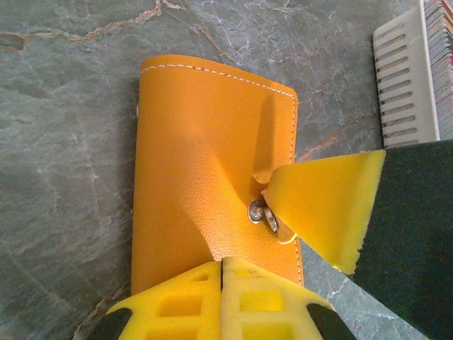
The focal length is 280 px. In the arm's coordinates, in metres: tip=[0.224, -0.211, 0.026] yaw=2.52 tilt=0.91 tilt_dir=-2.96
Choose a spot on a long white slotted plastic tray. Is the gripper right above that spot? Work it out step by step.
Long white slotted plastic tray: pixel (400, 85)
Spot straight below the gripper: (194, 266)
Error right in the picture ≈ 0.180 m
Error up in the picture ≈ 0.121 m
Picture right, in the arm's axes = (cos(yaw), sin(yaw)) = (cos(2.52), sin(2.52)) = (-0.813, 0.582)
Picture up, in the arm's axes = (-sin(yaw), cos(yaw)) = (-0.582, -0.813)
Move = error right · picture right + error up · picture up = 0.180 · (-0.813, 0.582) + 0.121 · (-0.582, -0.813) = (-0.217, 0.006) m
New position = tip + move = (0.224, -0.211) + (-0.217, 0.006) = (0.007, -0.205) m
Distance to move = √((-0.217)² + 0.006²) = 0.217 m
Lined up (within 0.02 m)? 0.217 ≥ 0.02, so no
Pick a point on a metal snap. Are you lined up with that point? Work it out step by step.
Metal snap: pixel (256, 211)
Spot straight below the gripper: (194, 266)
Error right in the picture ≈ 0.013 m
Error up in the picture ≈ 0.022 m
Picture right, in the arm's axes = (cos(yaw), sin(yaw)) = (cos(2.52), sin(2.52)) = (-0.813, 0.582)
Picture up, in the arm's axes = (-sin(yaw), cos(yaw)) = (-0.582, -0.813)
Move = error right · picture right + error up · picture up = 0.013 · (-0.813, 0.582) + 0.022 · (-0.582, -0.813) = (-0.023, -0.010) m
New position = tip + move = (0.224, -0.211) + (-0.023, -0.010) = (0.201, -0.221) m
Distance to move = √((-0.023)² + (-0.010)²) = 0.025 m
Lined up (within 0.02 m)? 0.025 ≥ 0.02, so no
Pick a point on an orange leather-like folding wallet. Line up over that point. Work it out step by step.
Orange leather-like folding wallet: pixel (205, 156)
Spot straight below the gripper: (194, 266)
Error right in the picture ≈ -0.011 m, after correcting for the viewing angle (in raw pixels, the point is right of the landing spot)
Error up in the picture ≈ 0.039 m
Picture right, in the arm's axes = (cos(yaw), sin(yaw)) = (cos(2.52), sin(2.52)) = (-0.813, 0.582)
Picture up, in the arm's axes = (-sin(yaw), cos(yaw)) = (-0.582, -0.813)
Move = error right · picture right + error up · picture up = -0.011 · (-0.813, 0.582) + 0.039 · (-0.582, -0.813) = (-0.014, -0.038) m
New position = tip + move = (0.224, -0.211) + (-0.014, -0.038) = (0.210, -0.249) m
Distance to move = √((-0.014)² + (-0.038)²) = 0.040 m
Lined up to begin with (within 0.02 m)? 0.040 ≥ 0.02, so no
